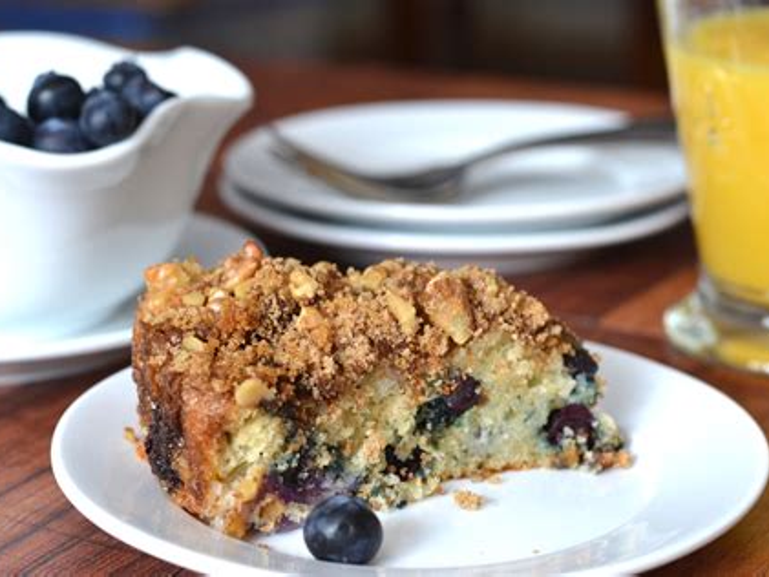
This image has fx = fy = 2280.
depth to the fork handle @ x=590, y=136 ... 0.806 m
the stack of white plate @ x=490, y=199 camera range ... 0.800 m
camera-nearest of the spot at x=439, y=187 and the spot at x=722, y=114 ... the spot at x=722, y=114
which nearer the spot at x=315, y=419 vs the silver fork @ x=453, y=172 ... the spot at x=315, y=419
